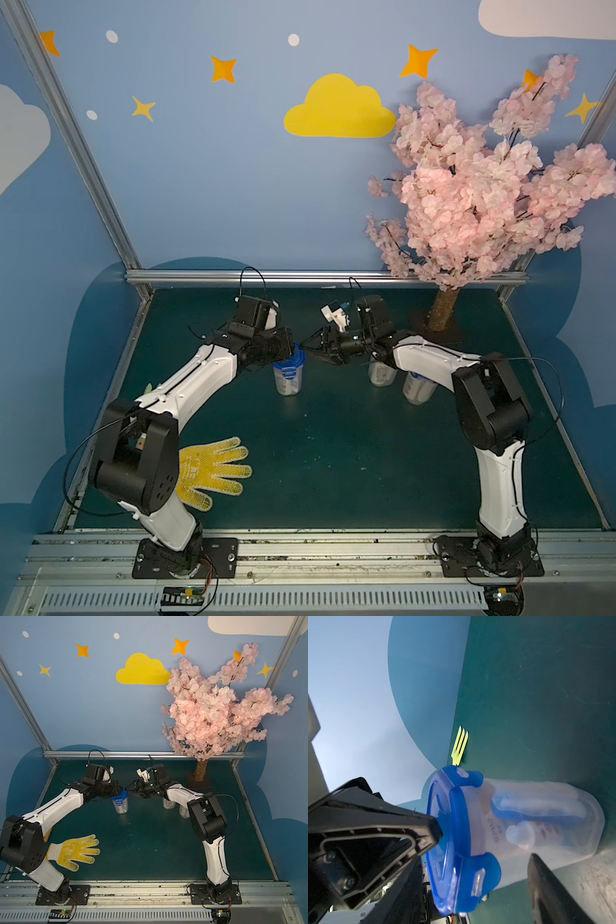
(1) Would you say the small yellow fork near x=460, y=744 is left or right of the gripper? Tell me briefly.
Solution: Easy: left.
(2) How much more must the gripper move forward for its fingers to be level with the blue four-tabbed lid near x=456, y=837? Tell me briefly.
Solution: Looks like 1.1 centimeters.
(3) How deep is the small yellow fork near x=460, y=744 relative to the fingertips, in the gripper's pointing direction? Tell me briefly.
Solution: 40.6 centimeters or so.
(4) how much do i slide the jaws over and up or down so they're lined up on the blue four-tabbed lid near x=456, y=837
Tell me briefly.
Solution: 0.9 centimeters left and 0.8 centimeters up, roughly.
